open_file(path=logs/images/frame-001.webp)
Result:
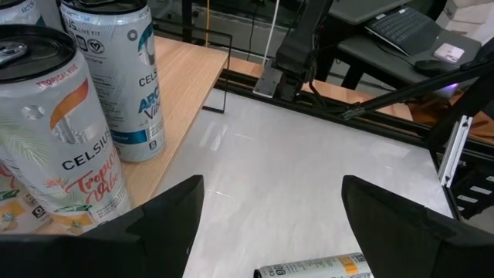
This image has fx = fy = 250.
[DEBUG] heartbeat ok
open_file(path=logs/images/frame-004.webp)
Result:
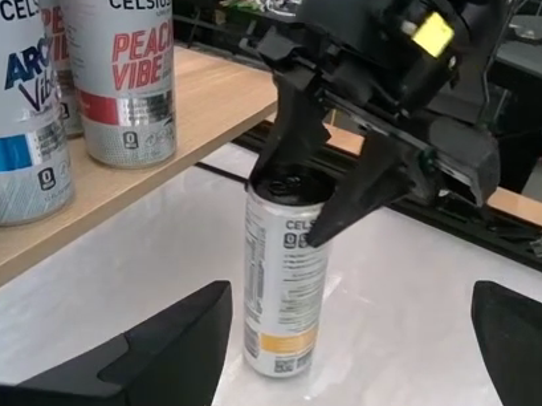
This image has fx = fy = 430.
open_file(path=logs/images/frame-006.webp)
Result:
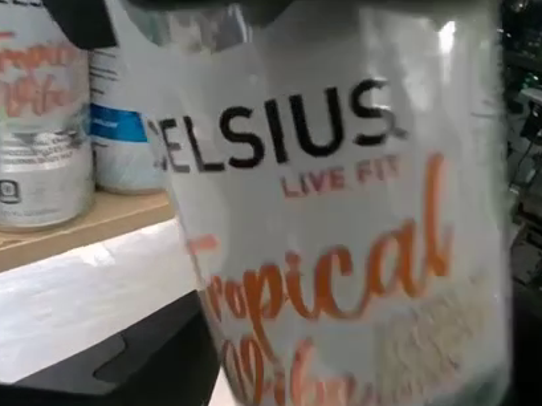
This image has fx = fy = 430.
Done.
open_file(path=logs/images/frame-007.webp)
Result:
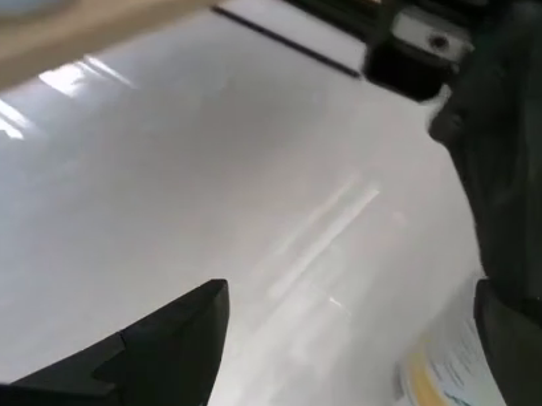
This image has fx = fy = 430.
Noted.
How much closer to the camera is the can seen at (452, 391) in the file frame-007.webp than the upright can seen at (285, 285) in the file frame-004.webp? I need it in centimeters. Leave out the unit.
10.4

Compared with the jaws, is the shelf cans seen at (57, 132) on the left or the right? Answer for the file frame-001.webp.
left

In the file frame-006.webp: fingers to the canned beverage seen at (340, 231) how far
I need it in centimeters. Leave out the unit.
5.6

